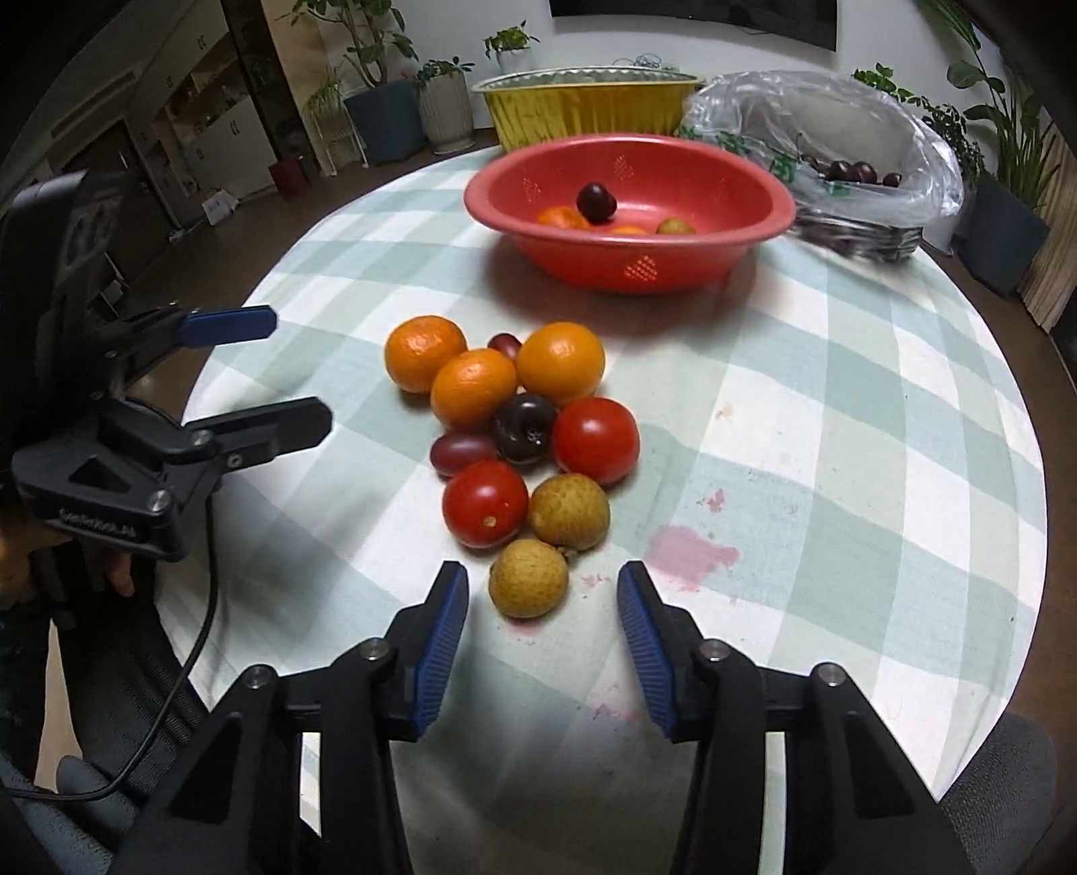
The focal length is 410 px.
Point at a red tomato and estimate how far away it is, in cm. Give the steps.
Pixel: (596, 435)
Edges: (554, 421), (638, 455)
Span in pixels = √((638 - 554)² + (455 - 421)²) = 91 px
True span ≈ 3.2 cm
Distance = focal length × true span / span in pixels = 410 × 3.2 / 91 = 14.4 cm
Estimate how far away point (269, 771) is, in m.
0.044
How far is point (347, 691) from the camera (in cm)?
6.3
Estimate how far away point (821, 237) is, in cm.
23.2
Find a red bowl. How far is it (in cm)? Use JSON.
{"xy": [734, 204], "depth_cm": 21.6}
